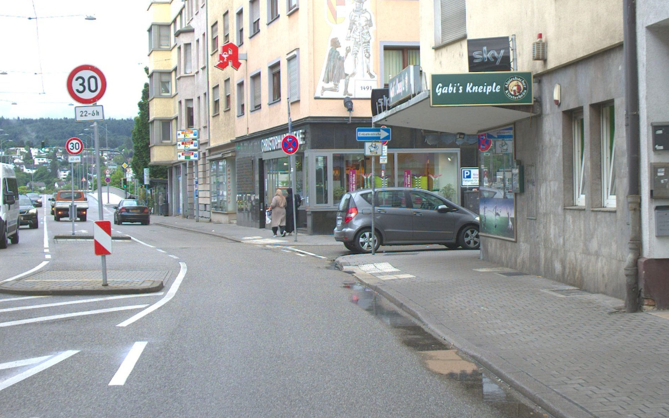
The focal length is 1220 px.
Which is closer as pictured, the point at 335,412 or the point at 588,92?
the point at 335,412

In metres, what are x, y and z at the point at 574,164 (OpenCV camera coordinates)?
(3.45, -0.63, 17.53)

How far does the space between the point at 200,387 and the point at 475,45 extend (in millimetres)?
13903

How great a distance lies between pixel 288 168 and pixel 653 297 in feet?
106

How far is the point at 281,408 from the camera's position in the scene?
8784 mm

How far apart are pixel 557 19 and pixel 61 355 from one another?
9784mm

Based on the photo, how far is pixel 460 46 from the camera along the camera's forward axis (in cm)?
2318

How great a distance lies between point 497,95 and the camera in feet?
61.2

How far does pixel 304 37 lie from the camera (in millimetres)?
41610

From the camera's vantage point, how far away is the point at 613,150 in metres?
16.2

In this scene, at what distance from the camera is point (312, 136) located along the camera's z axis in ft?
132

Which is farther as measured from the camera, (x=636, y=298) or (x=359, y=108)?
(x=359, y=108)

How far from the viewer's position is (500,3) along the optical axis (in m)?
21.0

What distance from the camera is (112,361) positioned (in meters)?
11.0

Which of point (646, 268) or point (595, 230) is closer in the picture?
point (646, 268)

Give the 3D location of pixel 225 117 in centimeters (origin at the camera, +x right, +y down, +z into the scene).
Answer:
(-555, -463, 6198)

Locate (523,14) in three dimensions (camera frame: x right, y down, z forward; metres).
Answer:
(3.10, -3.16, 19.94)

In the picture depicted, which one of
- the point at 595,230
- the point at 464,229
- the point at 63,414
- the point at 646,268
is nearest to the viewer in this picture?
the point at 63,414

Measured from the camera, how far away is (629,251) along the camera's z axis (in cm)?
1511

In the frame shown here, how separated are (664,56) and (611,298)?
11.6 feet

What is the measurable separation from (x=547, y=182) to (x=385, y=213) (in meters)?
10.4

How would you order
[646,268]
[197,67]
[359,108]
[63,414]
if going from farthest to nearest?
[197,67]
[359,108]
[646,268]
[63,414]

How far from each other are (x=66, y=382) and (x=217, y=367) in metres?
1.38
